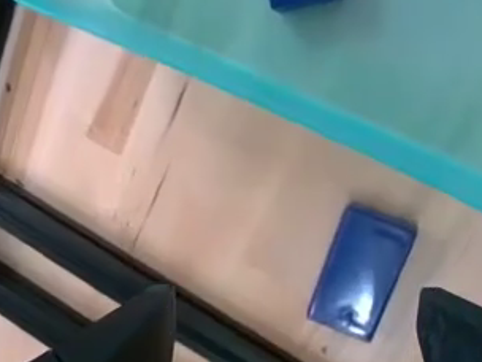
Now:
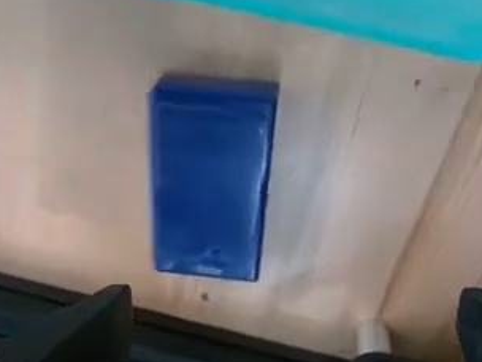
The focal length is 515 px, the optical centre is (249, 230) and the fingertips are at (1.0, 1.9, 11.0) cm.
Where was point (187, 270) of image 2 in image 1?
[327, 321]
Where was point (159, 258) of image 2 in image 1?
[312, 308]
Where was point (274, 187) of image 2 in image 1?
[396, 286]
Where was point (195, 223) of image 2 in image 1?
[344, 291]
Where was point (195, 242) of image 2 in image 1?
[340, 304]
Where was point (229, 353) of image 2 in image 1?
out of view
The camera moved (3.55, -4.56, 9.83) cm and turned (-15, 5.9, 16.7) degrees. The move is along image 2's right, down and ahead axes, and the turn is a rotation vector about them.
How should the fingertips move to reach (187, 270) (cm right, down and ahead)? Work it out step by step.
Match in image 1: (327, 321)
Lens distortion: small
Corrected for the turn = (327, 321) rotated by (15, -5.9, -16.7) degrees = (276, 169)
Disparity in y = 169 - 270 = -101 px
Pixels from centre = 169 - 230 = -61 px
Depth = (focal length * move down - pixels from centre * move ahead) / disparity = (515 * (-4.56) - (-61) * 9.83) / (-101) = (-2348.4 - (-599.63)) / (-101) = -1748.77 / (-101) = 17.3 cm
Right of the camera = (x - centre x) * depth / focal length = (187 - 249) * 17.3 / 515 = -2.1 cm
Down from the camera = (y - centre y) * depth / focal length = (270 - 230) * 17.3 / 515 = 1.3 cm
From the fingertips = (right, down, depth) - fingertips = (-2.1, 1.3, 17.3) - (1.0, 1.9, 11.0) = (-3.1, -0.6, 6.3) cm
Would closing now pinch that exact spot? no
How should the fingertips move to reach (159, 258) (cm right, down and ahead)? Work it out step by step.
Match in image 1: (312, 308)
Lens distortion: small
Corrected for the turn = (312, 308) rotated by (15, -5.9, -16.7) degrees = (259, 161)
Disparity in x = 259 - 159 = 100 px
Pixels from centre = 259 - 249 = 10 px
Depth = (focal length * move right - pixels from centre * move ahead) / disparity = (515 * 3.55 - 10 * 9.83) / 100 = (1828.25 - 98.3) / 100 = 1729.95 / 100 = 17.3 cm
Right of the camera = (x - centre x) * depth / focal length = (159 - 249) * 17.3 / 515 = -3.0 cm
Down from the camera = (y - centre y) * depth / focal length = (258 - 230) * 17.3 / 515 = 0.9 cm
From the fingertips = (right, down, depth) - fingertips = (-3.0, 0.9, 17.3) - (1.0, 1.9, 11.0) = (-4.0, -1.0, 6.3) cm
Would closing now pinch that exact spot? no
